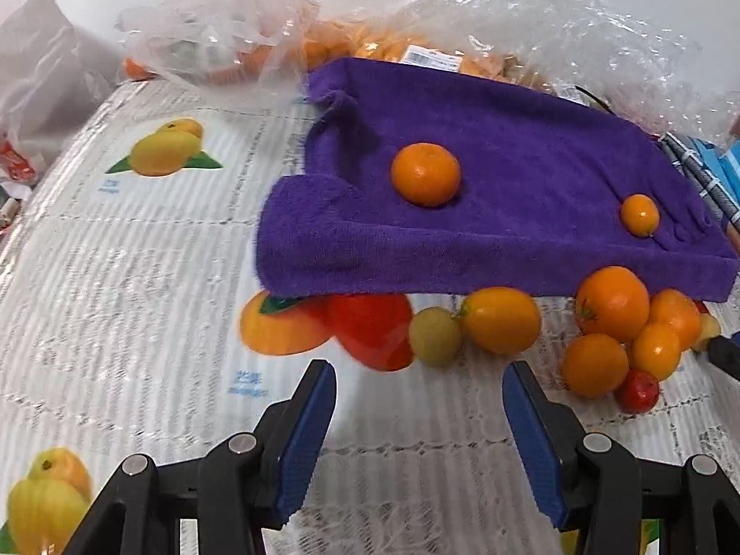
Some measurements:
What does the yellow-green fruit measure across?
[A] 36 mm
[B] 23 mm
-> [B]
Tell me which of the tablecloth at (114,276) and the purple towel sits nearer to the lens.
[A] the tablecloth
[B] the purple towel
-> [A]
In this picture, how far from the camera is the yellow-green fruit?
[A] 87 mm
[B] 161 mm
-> [B]
